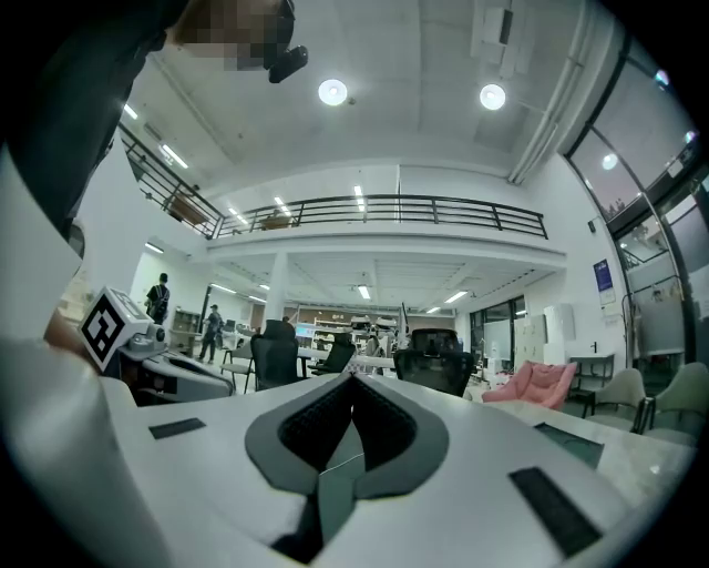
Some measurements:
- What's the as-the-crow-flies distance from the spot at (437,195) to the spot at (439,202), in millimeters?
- They're about 318 millimeters apart.
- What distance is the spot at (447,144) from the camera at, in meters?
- 2.843 meters.
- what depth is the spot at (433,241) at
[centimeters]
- The spot at (433,241) sits about 240.0 centimeters away.
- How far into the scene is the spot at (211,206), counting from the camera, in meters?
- Around 3.156 meters.
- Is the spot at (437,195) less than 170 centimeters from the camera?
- nope
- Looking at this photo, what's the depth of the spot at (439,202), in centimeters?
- 283.6 centimeters, roughly.
